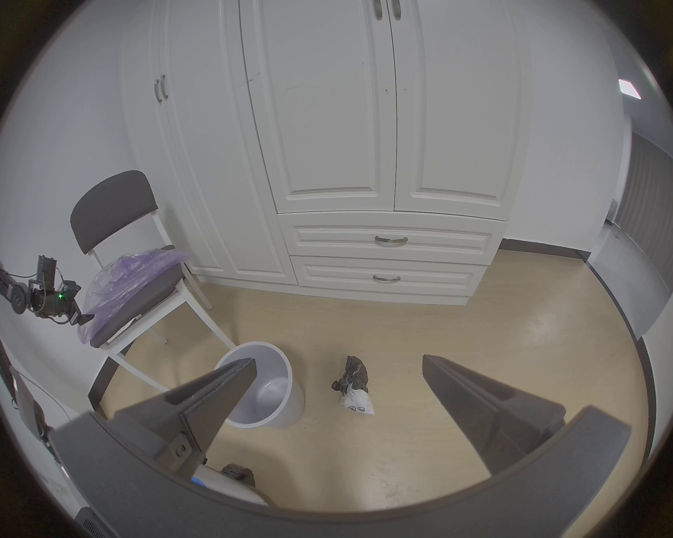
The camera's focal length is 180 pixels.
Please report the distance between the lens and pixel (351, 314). 80.1 cm.
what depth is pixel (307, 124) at 41.2 cm.
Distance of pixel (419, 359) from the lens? 60.3 cm.
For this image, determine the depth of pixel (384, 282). 73.1 cm.
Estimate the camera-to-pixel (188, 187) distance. 59.4 cm.
